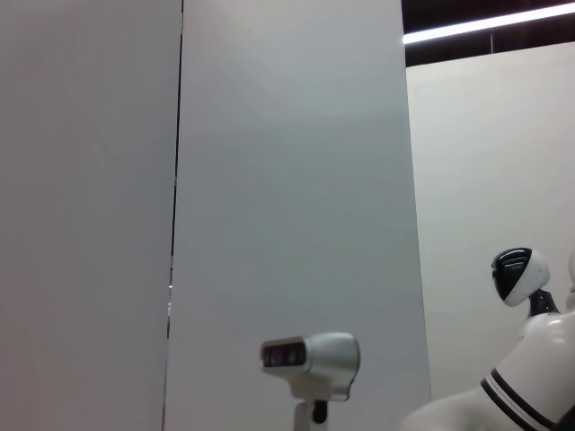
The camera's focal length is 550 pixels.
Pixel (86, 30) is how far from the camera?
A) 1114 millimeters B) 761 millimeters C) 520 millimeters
B
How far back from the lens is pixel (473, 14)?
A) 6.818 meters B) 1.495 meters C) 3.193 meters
C
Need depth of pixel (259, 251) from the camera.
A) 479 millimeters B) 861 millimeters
B
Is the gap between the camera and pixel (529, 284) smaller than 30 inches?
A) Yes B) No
B
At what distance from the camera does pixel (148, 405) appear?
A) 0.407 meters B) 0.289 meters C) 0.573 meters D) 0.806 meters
D
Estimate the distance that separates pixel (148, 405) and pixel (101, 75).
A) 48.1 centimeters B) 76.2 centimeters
A
